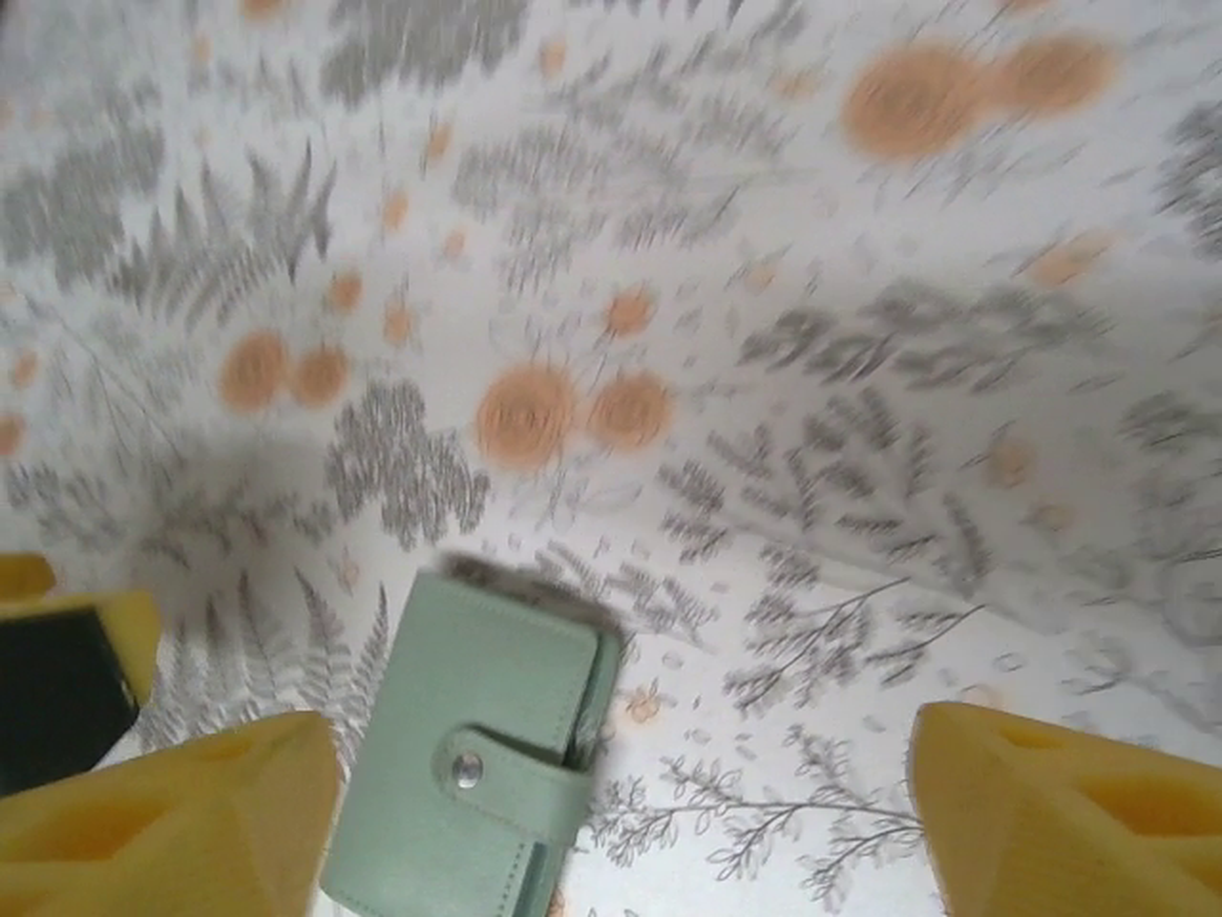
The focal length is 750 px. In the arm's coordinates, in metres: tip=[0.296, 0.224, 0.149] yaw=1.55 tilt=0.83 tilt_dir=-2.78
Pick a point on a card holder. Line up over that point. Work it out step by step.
Card holder: at (468, 791)
Going straight down, the gripper lands at: (802, 717)
Offset right in the picture ≈ -0.100 m
Offset up in the picture ≈ -0.021 m
Picture right, in the arm's axes = (cos(yaw), sin(yaw)) = (cos(1.55), sin(1.55)) = (0.021, 1.000)
Picture up, in the arm's axes = (-sin(yaw), cos(yaw)) = (-1.000, 0.021)
Move = offset right · picture right + offset up · picture up = -0.100 · (0.021, 1.000) + (-0.021) · (-1.000, 0.021) = (0.019, -0.100) m
Goal = tip + move = (0.296, 0.224) + (0.019, -0.100) = (0.315, 0.124) m
Length of the move = √(0.019² + (-0.100)²) = 0.102 m
Already lined up (within 0.02 m)? 0.102 ≥ 0.02, so no
